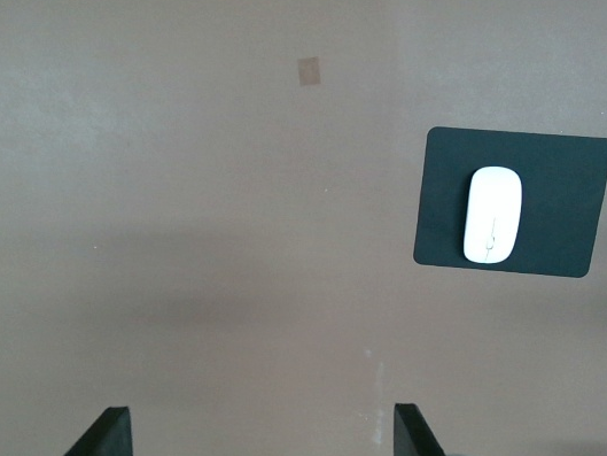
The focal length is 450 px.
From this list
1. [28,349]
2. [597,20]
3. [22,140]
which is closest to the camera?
[597,20]

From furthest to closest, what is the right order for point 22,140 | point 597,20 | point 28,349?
point 28,349, point 22,140, point 597,20

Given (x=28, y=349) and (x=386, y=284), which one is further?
(x=28, y=349)

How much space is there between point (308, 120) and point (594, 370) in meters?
0.47

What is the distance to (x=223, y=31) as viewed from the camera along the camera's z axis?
0.51 meters

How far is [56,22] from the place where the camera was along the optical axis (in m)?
0.52

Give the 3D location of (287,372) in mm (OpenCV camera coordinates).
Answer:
(-21, 189, 572)

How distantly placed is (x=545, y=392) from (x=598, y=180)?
265 mm

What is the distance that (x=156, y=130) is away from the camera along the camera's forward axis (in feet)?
1.76

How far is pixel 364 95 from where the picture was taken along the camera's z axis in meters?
0.52

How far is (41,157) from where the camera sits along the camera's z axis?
550mm

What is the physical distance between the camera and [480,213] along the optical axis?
1.661 ft

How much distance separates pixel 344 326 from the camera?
558 millimetres

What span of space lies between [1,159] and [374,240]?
18.88 inches

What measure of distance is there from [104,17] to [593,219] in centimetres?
61.5

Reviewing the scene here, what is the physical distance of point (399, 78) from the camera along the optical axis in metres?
0.51

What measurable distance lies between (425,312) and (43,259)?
0.50 meters

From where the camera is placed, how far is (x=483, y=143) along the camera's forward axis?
515 millimetres

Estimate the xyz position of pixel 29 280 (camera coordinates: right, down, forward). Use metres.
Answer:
(-0.365, 0.070, 0.576)

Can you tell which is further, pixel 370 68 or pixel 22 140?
pixel 22 140

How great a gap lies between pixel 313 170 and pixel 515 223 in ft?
0.78

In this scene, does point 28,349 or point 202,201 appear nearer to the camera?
point 202,201

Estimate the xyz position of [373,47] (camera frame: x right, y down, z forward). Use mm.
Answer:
(78, -202, 507)
